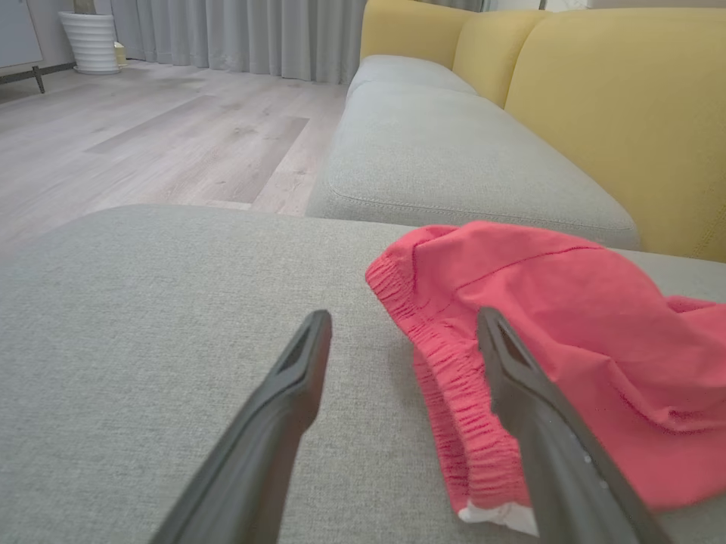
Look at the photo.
Which is closer to where the photo was taken from, pixel (162, 193) or the yellow backrest at pixel (696, 128)?
A. the yellow backrest at pixel (696, 128) B. pixel (162, 193)
A
What's the range from the camera to pixel (323, 295)?
A. 284 mm B. 505 mm
A
Tell me: pixel (350, 202) or pixel (360, 412), which is nearer the camera?
A. pixel (360, 412) B. pixel (350, 202)
A
Is pixel (115, 511) more distant from the camera than 80 mm?
A. No B. Yes
B
Taking 120 mm as the threshold, is pixel (498, 289) beyond it from the camera?
A. Yes B. No
A
Estimate the distance from the camera to pixel (416, 22).
A. 2421 mm B. 3878 mm
A
